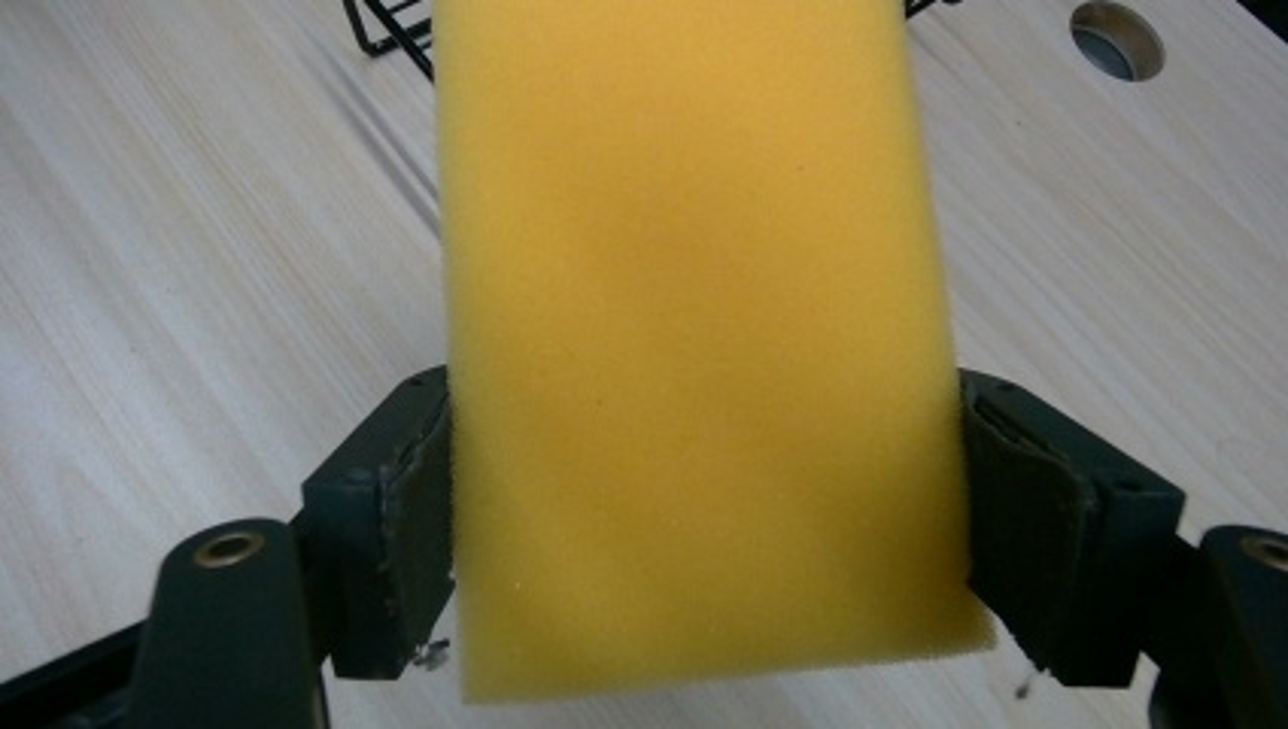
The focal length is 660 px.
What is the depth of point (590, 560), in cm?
8.3
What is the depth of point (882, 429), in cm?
8.5
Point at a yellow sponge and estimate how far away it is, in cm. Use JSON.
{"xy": [712, 490], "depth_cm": 8.4}
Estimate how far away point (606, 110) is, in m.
0.089
